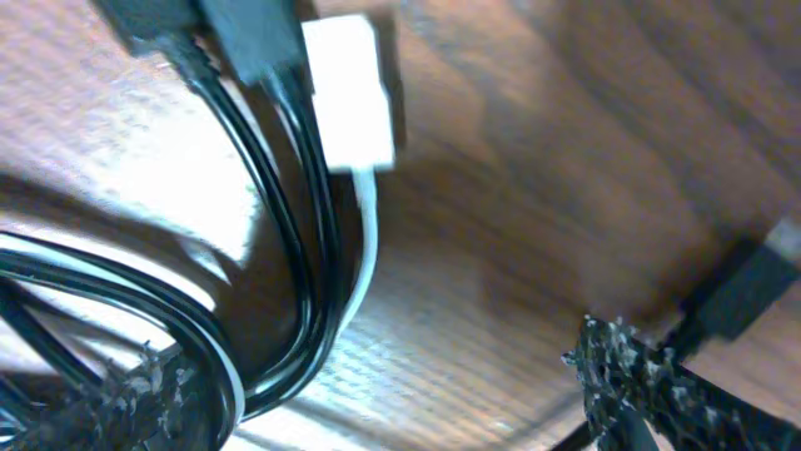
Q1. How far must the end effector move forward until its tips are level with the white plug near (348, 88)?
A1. 1.1 centimeters.

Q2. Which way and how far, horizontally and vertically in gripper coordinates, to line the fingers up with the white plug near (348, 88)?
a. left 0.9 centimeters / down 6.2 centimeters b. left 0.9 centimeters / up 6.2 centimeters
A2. b

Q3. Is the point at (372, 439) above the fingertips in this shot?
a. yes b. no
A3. b

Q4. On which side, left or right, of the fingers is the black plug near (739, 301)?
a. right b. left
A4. a

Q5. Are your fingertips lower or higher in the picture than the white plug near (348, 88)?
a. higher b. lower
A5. b

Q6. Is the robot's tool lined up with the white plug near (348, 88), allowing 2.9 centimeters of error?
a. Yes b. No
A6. b

